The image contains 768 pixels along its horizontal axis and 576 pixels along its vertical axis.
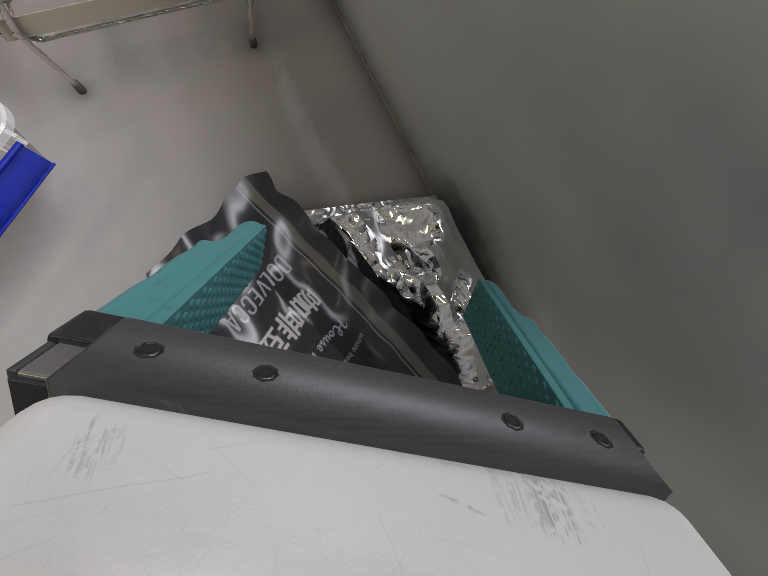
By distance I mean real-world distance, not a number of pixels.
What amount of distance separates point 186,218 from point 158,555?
1.260ft

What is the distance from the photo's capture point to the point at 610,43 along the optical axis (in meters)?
0.17

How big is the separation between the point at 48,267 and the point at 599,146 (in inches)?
18.21

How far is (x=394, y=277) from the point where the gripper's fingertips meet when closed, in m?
0.16

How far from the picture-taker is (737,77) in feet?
0.45

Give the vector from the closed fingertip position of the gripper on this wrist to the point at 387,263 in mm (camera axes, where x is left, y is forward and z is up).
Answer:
(-10, 164, 17)

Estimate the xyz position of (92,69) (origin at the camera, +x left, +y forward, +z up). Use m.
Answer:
(0.308, 0.374, 0.231)

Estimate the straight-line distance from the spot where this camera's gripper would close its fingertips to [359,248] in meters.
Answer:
0.17

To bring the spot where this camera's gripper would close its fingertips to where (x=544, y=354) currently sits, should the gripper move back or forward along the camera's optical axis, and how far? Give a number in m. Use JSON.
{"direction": "back", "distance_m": 0.058}

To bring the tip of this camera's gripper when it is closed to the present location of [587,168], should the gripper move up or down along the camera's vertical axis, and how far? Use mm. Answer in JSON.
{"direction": "up", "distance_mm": 64}

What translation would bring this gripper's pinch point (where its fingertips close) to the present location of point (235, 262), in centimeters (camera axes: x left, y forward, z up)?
(4.9, -5.1, 0.2)

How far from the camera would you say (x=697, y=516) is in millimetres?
249

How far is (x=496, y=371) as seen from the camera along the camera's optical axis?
5.75 inches

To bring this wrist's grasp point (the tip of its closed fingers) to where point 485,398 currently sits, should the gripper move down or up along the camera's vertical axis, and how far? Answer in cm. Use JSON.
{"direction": "down", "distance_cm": 3.2}

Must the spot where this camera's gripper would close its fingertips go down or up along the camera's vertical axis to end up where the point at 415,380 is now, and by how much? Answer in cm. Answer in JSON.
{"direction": "down", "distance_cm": 2.8}

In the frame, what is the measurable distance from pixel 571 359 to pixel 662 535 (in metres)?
0.28

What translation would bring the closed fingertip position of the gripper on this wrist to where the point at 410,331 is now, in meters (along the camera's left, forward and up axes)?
(-0.031, 0.144, -0.048)

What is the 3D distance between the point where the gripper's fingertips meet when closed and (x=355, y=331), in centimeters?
14.0

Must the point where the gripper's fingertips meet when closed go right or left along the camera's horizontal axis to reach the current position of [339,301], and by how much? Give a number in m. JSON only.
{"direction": "left", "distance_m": 0.033}

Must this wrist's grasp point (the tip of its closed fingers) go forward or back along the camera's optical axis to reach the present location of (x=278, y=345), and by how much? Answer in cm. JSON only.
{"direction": "forward", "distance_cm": 10.5}
